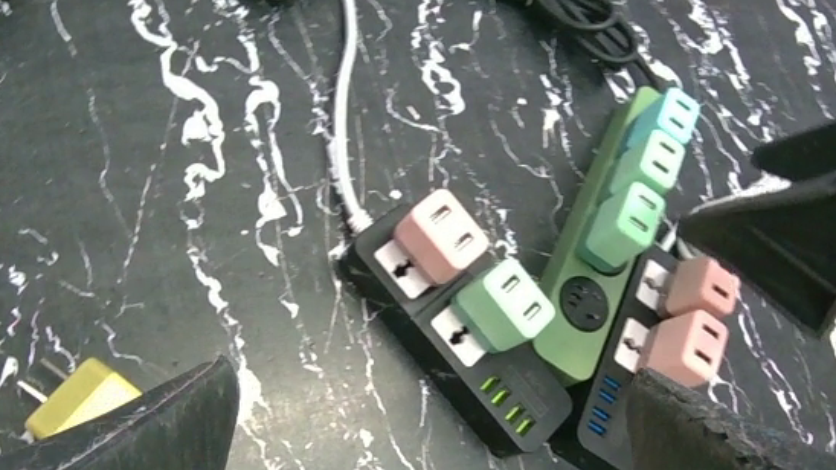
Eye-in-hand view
required lateral move for the green power strip at pixel x=585, y=289: right
camera range to the black power strip at pixel x=504, y=391: 38 cm
fingertips to the green power strip at pixel x=585, y=289 along approach axis: 19 cm
